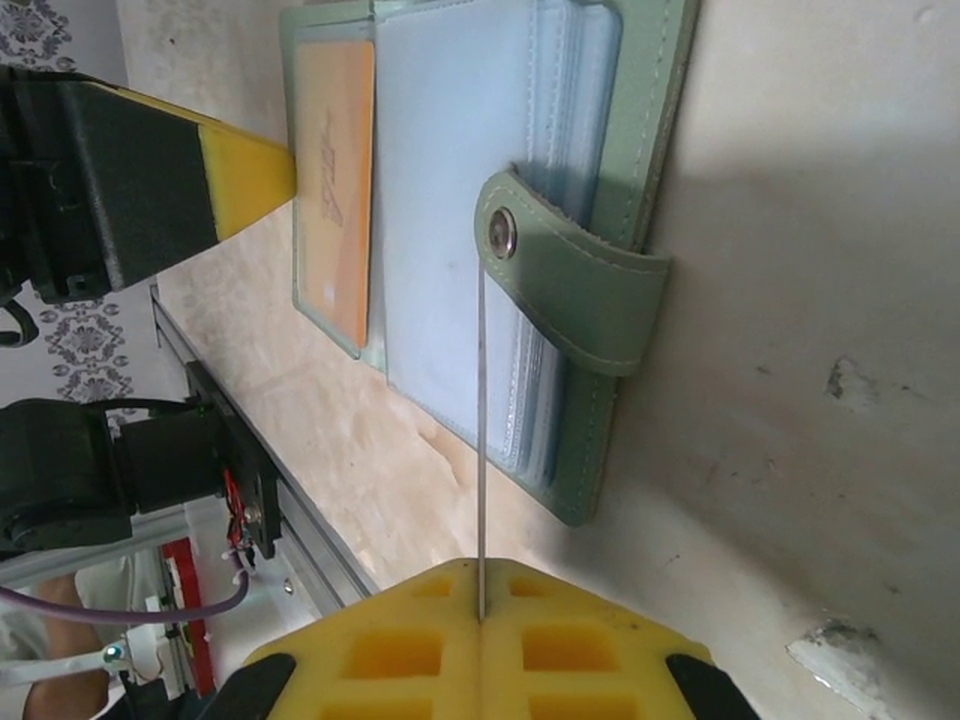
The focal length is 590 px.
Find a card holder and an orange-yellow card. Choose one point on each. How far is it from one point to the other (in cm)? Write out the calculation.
Card holder: at (578, 149), depth: about 10.3 cm
Orange-yellow card: at (335, 71), depth: about 17.0 cm
Offset across the image: about 7.6 cm
Depth offset = 17.0 - 10.3 = 6.7 cm
Straight-line distance = sqrt(offset across the image^2 + depth offset^2) = sqrt(7.6^2 + 6.7^2) = 10.1 cm
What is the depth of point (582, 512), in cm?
12.4
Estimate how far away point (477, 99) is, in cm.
12.0
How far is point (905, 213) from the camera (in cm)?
7.1
